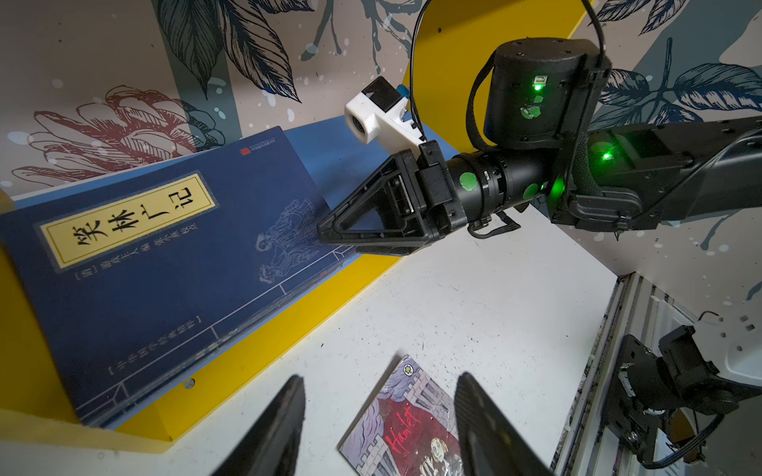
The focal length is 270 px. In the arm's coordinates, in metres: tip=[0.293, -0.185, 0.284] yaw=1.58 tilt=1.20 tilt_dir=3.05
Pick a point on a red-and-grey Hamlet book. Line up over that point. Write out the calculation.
Red-and-grey Hamlet book: pixel (408, 420)
Spot straight below the gripper: (315, 452)
Gap right in the image ~ 0.107 m
Gap up in the image ~ 0.029 m
Image right, in the arm's axes = (cos(yaw), sin(yaw)) = (cos(1.58), sin(1.58)) = (-0.009, 1.000)
Image up, in the arm's axes = (-sin(yaw), cos(yaw)) = (-1.000, -0.009)
Move = gap right * image right + gap up * image up = 0.107 * (-0.009, 1.000) + 0.029 * (-1.000, -0.009) = (-0.030, 0.107) m
New position = tip + move = (0.293, -0.185) + (-0.030, 0.107) = (0.263, -0.078) m
Distance to move = sqrt((-0.030)**2 + 0.107**2) = 0.111 m
Lined up to begin with (within 0.02 m)? 0.111 >= 0.02, so no
